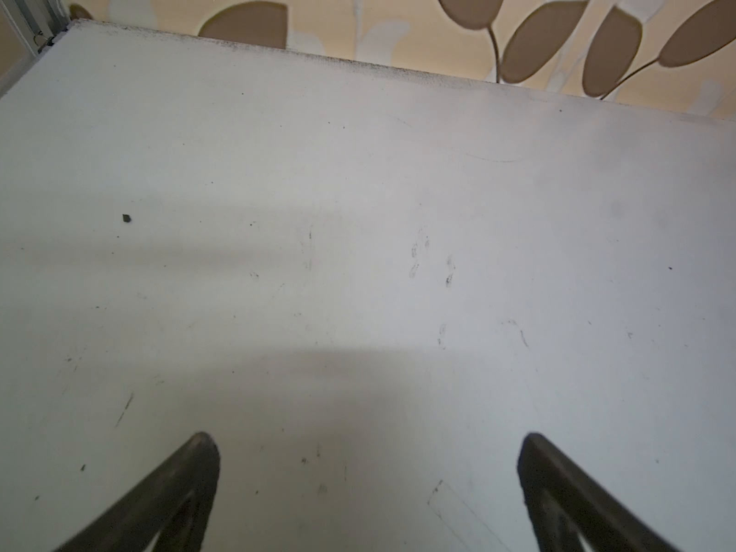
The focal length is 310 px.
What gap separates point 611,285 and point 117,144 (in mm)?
373

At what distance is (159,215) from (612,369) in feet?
0.98

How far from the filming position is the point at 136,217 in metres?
0.19

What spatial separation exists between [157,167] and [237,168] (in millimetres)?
52

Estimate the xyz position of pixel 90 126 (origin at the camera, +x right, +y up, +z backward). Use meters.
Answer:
(-0.203, 0.103, -0.227)

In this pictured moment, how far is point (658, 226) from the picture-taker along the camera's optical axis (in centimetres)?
27.8

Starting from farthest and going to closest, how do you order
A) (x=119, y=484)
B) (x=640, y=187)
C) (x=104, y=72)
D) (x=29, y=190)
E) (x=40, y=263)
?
(x=640, y=187) → (x=104, y=72) → (x=29, y=190) → (x=40, y=263) → (x=119, y=484)

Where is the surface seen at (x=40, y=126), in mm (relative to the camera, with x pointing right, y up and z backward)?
(-231, 98, -219)

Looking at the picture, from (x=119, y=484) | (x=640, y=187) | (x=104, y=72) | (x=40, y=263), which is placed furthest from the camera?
(x=640, y=187)

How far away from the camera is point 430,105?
326 mm

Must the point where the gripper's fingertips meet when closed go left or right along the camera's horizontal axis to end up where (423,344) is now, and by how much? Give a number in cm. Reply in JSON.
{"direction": "right", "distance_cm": 3.2}

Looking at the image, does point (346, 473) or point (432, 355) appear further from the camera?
point (432, 355)

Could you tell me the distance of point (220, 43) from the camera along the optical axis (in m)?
0.32

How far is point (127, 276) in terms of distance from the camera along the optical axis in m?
0.17

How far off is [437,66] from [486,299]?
32.4cm

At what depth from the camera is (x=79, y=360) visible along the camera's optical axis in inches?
5.71

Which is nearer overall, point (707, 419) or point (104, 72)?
point (707, 419)

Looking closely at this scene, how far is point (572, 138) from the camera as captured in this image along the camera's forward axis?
1.106 ft

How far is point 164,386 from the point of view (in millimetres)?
145

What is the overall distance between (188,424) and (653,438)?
0.24m

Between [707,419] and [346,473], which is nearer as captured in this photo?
[346,473]

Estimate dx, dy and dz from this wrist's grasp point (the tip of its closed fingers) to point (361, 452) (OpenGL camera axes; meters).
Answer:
(-0.003, -0.026, -0.050)

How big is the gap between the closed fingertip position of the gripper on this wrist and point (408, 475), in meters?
0.06

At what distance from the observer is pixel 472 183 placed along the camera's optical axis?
26.6cm

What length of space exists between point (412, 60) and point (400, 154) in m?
0.19

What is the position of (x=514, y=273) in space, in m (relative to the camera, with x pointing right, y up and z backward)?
(0.105, 0.002, -0.219)

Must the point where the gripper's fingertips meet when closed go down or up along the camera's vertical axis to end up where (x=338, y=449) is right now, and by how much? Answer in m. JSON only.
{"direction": "down", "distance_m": 0.025}
